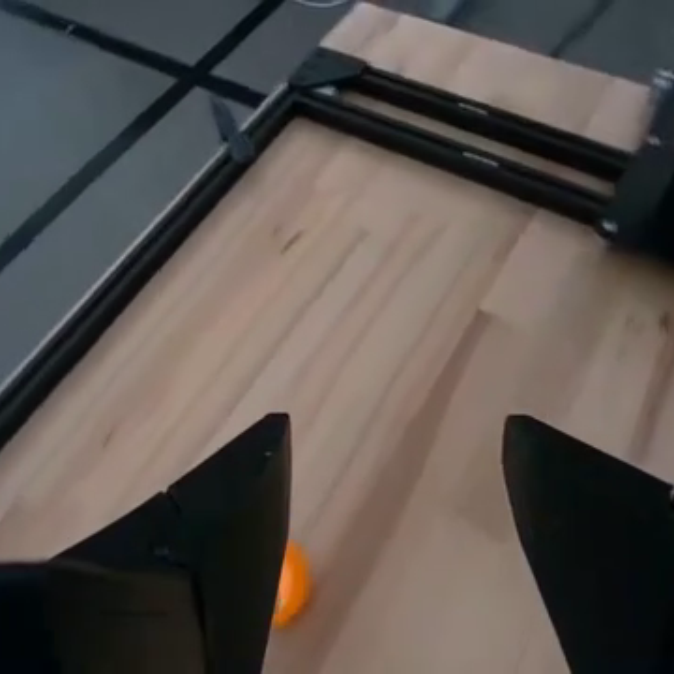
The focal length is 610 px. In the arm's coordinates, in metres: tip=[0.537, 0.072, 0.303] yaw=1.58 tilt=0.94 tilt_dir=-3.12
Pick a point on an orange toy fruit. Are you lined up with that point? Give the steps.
Orange toy fruit: pixel (298, 579)
Spot straight below the gripper: (378, 660)
Error right in the image ≈ -0.046 m
Error up in the image ≈ 0.038 m
Image right, in the arm's axes = (cos(yaw), sin(yaw)) = (cos(1.58), sin(1.58)) = (-0.009, 1.000)
Image up, in the arm's axes = (-sin(yaw), cos(yaw)) = (-1.000, -0.009)
Move = error right × image right + error up × image up = -0.046 × (-0.009, 1.000) + 0.038 × (-1.000, -0.009) = (-0.038, -0.046) m
Goal = tip + move = (0.537, 0.072) + (-0.038, -0.046) = (0.499, 0.026) m
Distance to move = √((-0.038)² + (-0.046)²) = 0.060 m
Lined up (within 0.02 m)? 0.060 ≥ 0.02, so no
